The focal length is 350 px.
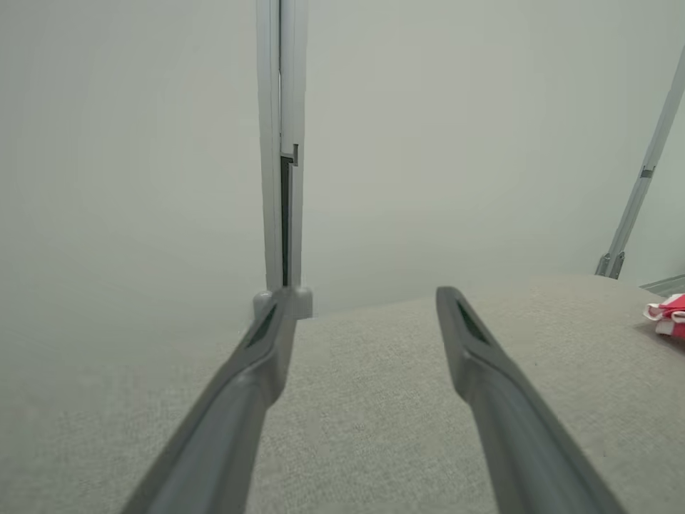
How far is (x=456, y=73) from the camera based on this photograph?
2.069 ft

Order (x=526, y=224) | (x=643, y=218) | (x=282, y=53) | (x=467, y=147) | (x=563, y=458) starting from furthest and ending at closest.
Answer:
(x=643, y=218)
(x=526, y=224)
(x=467, y=147)
(x=282, y=53)
(x=563, y=458)

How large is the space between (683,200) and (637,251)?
23.3 centimetres

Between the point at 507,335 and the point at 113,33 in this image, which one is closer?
the point at 507,335

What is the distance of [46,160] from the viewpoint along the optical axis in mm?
482

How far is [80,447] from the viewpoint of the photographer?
0.215m

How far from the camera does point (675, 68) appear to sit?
809 millimetres

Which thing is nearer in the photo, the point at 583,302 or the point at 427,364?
the point at 427,364

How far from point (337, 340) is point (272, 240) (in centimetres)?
35.1

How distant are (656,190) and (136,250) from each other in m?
1.330

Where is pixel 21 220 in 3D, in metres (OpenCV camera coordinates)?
(-0.432, -0.049, 0.497)

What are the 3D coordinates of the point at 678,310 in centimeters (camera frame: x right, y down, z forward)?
(34.5, 5.4, 31.9)

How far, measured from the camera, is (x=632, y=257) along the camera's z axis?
105.0 centimetres

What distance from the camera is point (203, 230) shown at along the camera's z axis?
23.24 inches

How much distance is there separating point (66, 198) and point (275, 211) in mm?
287

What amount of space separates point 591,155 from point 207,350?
973 mm

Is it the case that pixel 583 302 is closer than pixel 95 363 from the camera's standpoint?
No

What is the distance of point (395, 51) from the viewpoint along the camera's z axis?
58.0cm

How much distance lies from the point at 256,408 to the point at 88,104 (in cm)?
55.5

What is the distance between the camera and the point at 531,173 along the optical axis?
0.789 m

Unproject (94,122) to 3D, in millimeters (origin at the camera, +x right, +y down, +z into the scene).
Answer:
(-323, -176, 485)

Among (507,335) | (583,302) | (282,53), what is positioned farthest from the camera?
(282,53)

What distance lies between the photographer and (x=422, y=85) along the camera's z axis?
24.32 inches
